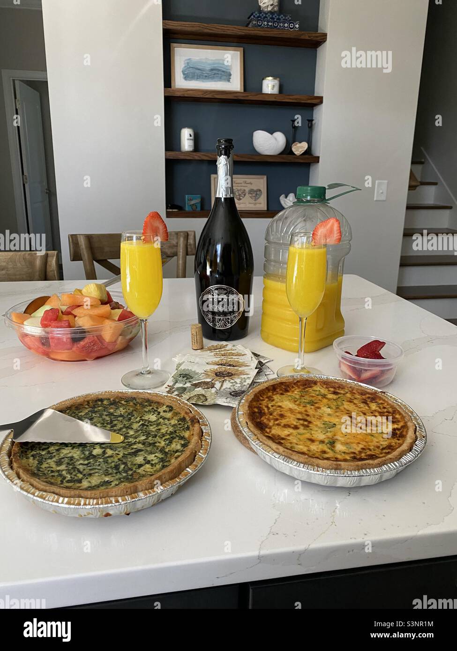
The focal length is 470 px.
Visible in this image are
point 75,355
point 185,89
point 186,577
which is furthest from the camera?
point 185,89

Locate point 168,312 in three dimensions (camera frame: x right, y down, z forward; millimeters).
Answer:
(-179, -40, 1399)

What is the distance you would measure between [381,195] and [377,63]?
881 mm

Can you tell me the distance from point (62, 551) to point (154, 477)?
0.13 metres

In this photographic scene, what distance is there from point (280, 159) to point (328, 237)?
2.60 m

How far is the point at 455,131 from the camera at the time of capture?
4.12m

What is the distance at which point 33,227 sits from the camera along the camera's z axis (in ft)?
18.7

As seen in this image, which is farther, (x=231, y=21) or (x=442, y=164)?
(x=442, y=164)

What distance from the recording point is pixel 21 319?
0.99 meters

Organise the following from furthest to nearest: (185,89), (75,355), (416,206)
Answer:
(416,206) → (185,89) → (75,355)

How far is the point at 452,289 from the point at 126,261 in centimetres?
353

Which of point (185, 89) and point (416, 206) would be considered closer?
point (185, 89)

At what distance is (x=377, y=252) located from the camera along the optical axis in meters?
3.56

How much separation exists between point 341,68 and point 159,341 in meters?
2.90

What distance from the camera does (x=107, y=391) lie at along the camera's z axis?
77 cm

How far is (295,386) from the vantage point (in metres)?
0.81

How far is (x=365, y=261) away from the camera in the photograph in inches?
140

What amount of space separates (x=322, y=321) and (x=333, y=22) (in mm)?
2913

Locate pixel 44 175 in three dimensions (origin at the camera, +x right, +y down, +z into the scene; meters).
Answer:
(-2.32, -1.88, 5.89)

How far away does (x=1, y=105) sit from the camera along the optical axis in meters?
5.21

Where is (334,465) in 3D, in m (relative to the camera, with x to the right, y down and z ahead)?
(0.13, 0.17, 0.58)

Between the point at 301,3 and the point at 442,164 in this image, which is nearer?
the point at 301,3

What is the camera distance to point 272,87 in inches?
127
